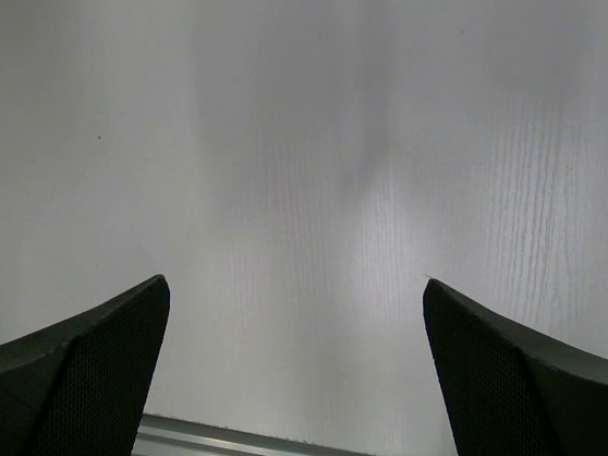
Give me the depth of the spot at pixel column 510, row 19. Answer in centimeters.
28.9
Let me know the depth of the spot at pixel column 269, row 59. Answer in centimeters.
34.2
Find the distance between the spot at pixel column 582, row 120 and the camera. Answer in centimeters.
29.0
Could you tell me how far apart the spot at pixel column 510, row 19 and the spot at pixel column 582, row 120 really are in centimeters?
8.5
Give me the direct distance from the spot at pixel column 269, row 59 to the spot at pixel column 197, row 379. Answer in centimeters.
31.3
For this image, determine the depth of the spot at pixel column 228, row 285. Answer in centimeters.
39.7
Tell me the distance from the viewpoint to the spot at pixel column 12, row 103. Answer in centimeters.
42.3
How far off is the spot at pixel column 228, row 285 from the spot at pixel column 12, row 103 in centimeters?
28.6
